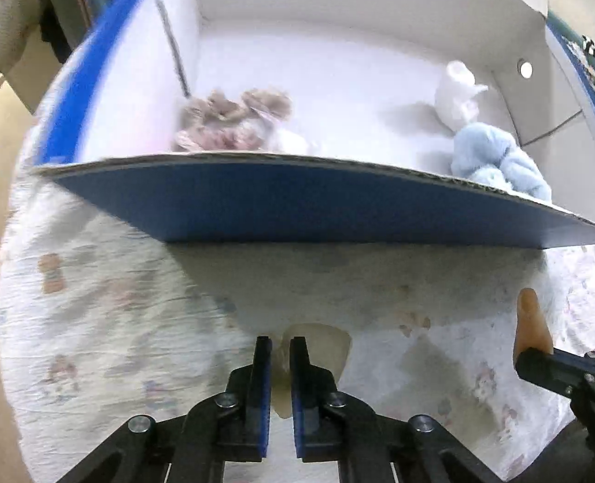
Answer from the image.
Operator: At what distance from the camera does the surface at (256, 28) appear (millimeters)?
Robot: 203 mm
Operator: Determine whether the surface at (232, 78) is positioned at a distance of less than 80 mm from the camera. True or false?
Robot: False
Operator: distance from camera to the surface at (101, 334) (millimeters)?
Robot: 130 mm
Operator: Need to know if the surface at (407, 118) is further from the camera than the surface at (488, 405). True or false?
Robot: True
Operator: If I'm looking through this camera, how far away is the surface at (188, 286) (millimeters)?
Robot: 148 mm
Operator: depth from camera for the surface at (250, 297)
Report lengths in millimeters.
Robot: 152 mm
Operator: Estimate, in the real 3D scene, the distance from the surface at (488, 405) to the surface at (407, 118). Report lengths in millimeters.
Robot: 225 mm
